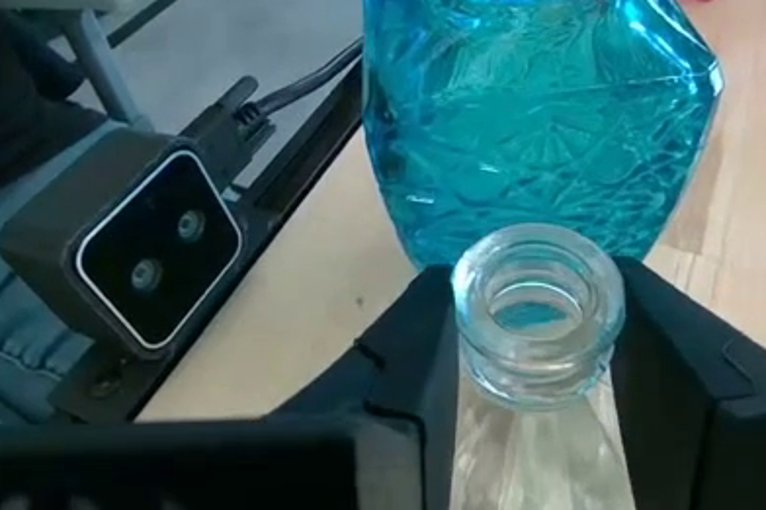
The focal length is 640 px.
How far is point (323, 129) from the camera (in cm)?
24.4
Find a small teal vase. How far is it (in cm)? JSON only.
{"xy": [544, 71], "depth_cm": 11.3}
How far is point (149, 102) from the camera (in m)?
1.628
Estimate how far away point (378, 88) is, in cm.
11.7
